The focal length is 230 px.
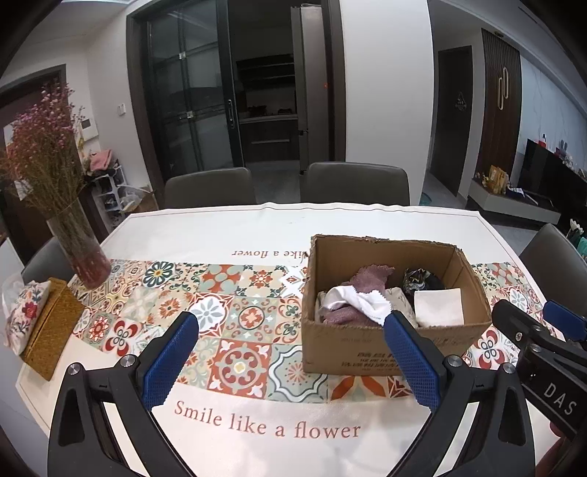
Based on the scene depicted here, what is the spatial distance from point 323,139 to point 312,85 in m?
0.409

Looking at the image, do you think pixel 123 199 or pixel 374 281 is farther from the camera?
pixel 123 199

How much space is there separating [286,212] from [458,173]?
2.872 metres

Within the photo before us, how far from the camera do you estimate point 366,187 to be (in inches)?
28.39

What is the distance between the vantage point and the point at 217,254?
55.0 centimetres

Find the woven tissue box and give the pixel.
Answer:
(51,327)

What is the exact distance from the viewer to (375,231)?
586 mm

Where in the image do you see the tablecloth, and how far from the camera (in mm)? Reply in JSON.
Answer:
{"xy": [256, 227], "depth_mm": 638}

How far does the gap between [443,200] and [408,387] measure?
2.796 metres

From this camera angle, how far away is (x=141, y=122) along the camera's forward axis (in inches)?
50.77

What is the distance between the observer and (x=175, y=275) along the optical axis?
0.497 meters

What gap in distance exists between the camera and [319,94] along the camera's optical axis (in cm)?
126.4

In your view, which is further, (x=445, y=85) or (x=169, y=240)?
(x=445, y=85)

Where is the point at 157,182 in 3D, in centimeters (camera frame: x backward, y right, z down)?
(-166.1, -115.7, -58.2)

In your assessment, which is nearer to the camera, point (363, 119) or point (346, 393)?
point (346, 393)

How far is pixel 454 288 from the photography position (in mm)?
281

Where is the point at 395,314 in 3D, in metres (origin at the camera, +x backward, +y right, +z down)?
(-0.103, 0.053, 0.033)

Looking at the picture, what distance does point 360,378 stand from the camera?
290mm

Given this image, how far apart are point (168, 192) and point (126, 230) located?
0.746 feet
